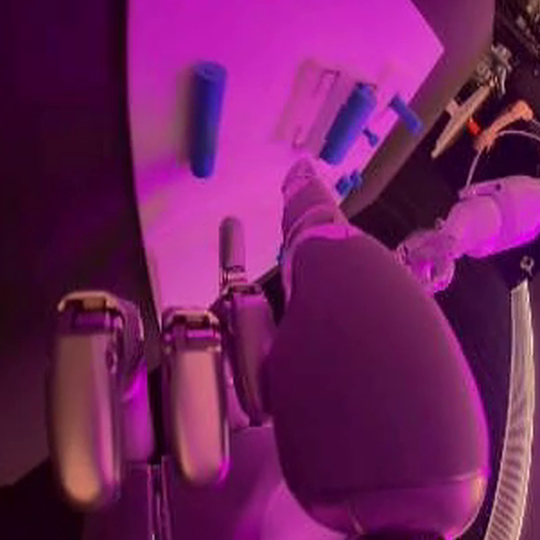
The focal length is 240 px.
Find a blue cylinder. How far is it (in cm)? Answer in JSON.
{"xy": [361, 103], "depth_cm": 15.9}
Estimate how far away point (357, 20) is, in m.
0.125
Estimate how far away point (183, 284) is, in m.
0.235
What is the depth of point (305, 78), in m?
0.142
